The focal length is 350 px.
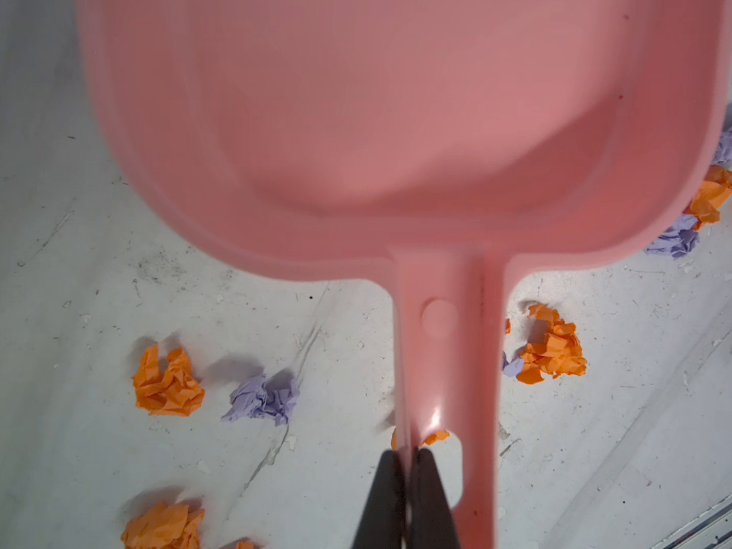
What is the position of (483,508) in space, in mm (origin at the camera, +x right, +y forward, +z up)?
(31, 88, -57)

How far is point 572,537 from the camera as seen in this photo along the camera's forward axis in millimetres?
265

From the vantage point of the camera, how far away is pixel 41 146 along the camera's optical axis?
0.188 metres

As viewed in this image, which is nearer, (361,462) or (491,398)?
(491,398)

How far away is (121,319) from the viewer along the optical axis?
0.211 metres

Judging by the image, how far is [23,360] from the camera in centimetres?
21.5

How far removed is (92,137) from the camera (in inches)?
7.38

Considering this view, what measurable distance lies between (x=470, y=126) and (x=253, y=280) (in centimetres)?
14.4

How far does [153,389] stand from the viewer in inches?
8.23

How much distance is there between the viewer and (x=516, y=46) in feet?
0.351

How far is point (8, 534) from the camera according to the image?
0.243 meters

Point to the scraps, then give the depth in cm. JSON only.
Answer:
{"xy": [168, 381], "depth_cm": 21.1}

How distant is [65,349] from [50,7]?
157 millimetres

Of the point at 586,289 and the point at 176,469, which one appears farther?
the point at 176,469

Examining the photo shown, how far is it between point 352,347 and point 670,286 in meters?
0.218

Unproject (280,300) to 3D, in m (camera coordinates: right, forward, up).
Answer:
(-0.048, 0.210, -0.014)

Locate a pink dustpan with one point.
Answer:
(405,102)

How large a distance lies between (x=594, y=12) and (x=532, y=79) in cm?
2.4

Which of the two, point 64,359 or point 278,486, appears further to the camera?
point 278,486
